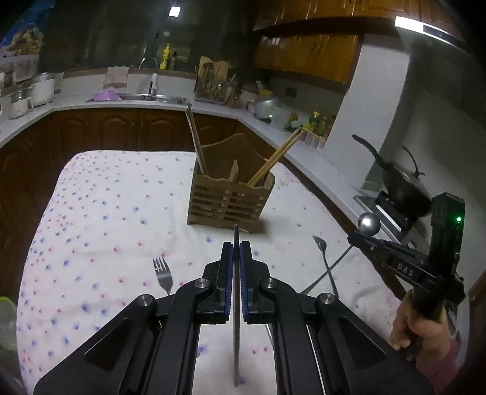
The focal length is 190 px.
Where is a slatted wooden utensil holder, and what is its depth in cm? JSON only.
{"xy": [221, 200], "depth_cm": 34.5}
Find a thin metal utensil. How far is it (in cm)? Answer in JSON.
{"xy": [164, 277], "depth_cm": 25.7}
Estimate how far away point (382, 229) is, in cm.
48.7
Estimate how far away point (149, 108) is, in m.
1.041
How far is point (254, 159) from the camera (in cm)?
36.9
